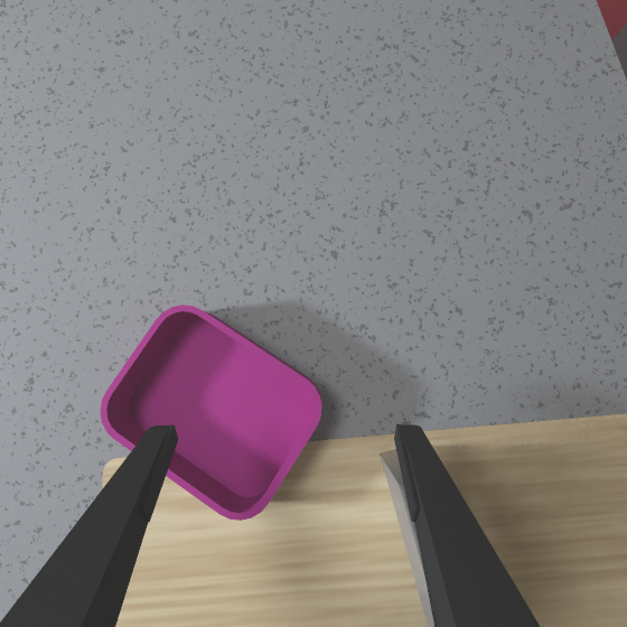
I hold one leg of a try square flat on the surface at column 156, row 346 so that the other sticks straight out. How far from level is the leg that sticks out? ~1°.
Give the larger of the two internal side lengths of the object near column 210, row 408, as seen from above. ~8.9 cm.
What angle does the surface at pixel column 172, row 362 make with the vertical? ~90°.
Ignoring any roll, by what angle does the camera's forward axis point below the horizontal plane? ~82°.
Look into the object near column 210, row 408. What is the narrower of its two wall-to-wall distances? ~6.8 cm.
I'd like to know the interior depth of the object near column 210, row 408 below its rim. ~2.2 cm.
